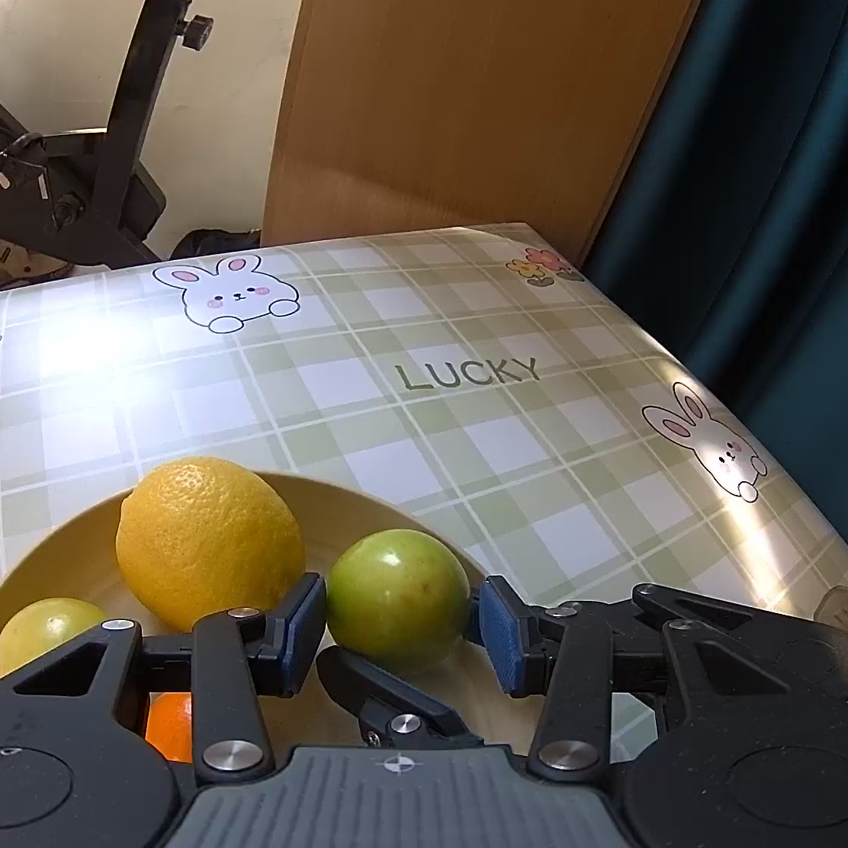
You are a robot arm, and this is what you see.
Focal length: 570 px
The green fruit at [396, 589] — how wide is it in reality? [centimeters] Just about 3.8 centimeters.
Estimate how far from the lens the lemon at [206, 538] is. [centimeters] Roughly 15.0 centimeters.
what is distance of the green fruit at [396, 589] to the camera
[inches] Depth: 5.5 inches.
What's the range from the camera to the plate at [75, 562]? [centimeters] 16.7 centimeters, roughly.
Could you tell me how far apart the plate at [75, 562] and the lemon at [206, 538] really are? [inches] My estimate is 2.4 inches.
